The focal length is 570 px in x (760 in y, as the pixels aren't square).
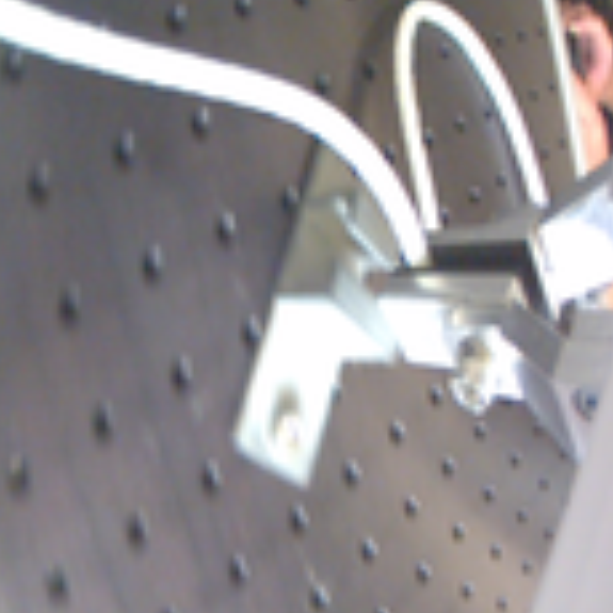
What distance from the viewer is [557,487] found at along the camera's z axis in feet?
0.950

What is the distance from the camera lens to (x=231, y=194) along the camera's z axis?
6.41 inches

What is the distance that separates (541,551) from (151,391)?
22.9 cm

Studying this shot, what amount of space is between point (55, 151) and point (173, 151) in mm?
33

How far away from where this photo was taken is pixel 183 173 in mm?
153

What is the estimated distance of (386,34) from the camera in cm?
20.6

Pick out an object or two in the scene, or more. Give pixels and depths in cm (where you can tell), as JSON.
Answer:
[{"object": "bracket", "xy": [311, 381], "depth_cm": 17.6}, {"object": "cable", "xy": [274, 98]}]

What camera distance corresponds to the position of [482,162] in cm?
24.3

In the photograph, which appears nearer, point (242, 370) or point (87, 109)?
point (87, 109)

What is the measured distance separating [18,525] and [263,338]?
0.080 metres

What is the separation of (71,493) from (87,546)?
0.038ft

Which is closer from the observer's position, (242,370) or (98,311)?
(98,311)

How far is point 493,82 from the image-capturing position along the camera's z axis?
24.3 cm

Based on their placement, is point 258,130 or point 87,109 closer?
point 87,109

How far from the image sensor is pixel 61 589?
0.131 meters

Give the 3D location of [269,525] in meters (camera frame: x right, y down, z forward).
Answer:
(-0.011, 0.051, 0.170)

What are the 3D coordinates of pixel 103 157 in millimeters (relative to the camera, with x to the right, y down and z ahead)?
(-52, -29, 139)

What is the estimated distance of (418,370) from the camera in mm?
213
